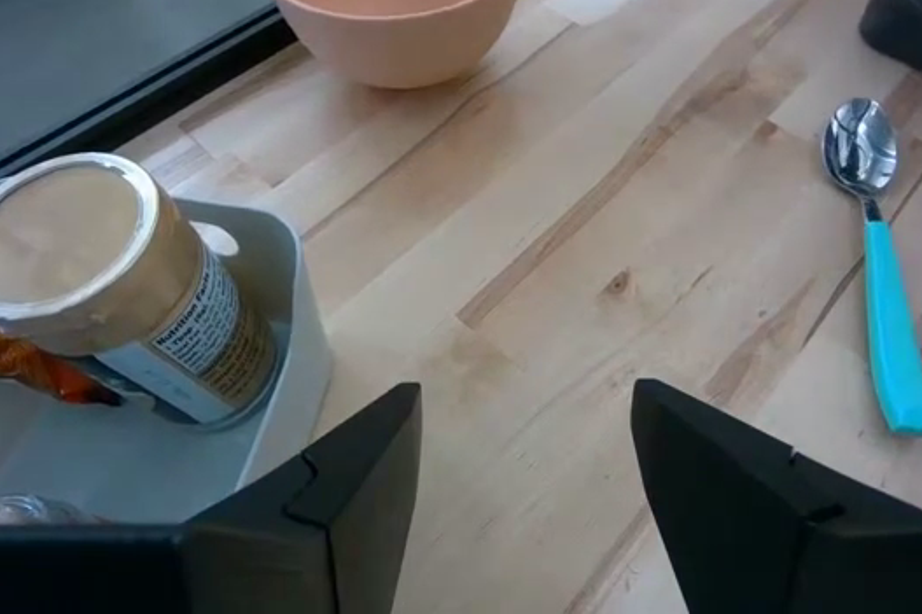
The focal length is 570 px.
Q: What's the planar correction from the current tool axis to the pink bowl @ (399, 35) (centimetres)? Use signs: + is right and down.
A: -5.0, -8.5
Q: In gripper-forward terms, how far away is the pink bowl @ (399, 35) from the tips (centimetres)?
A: 21.3
